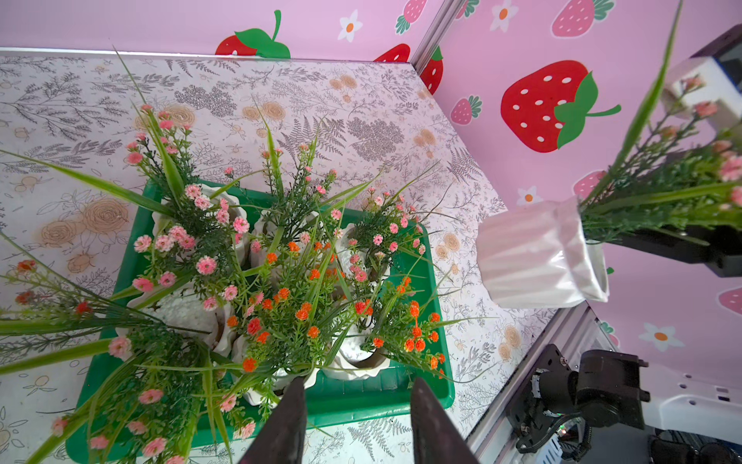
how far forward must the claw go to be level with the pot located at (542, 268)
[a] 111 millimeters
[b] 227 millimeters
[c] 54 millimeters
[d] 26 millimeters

[a] 111 millimeters

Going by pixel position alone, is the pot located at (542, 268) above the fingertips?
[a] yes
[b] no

[a] yes

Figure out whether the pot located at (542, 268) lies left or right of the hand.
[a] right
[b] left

[a] right

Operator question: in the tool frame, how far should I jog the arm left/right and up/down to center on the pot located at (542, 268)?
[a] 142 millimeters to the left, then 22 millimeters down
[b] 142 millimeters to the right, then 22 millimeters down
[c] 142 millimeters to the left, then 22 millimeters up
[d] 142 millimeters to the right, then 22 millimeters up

[b] 142 millimeters to the right, then 22 millimeters down

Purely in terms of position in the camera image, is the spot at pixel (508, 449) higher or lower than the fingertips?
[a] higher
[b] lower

[b] lower

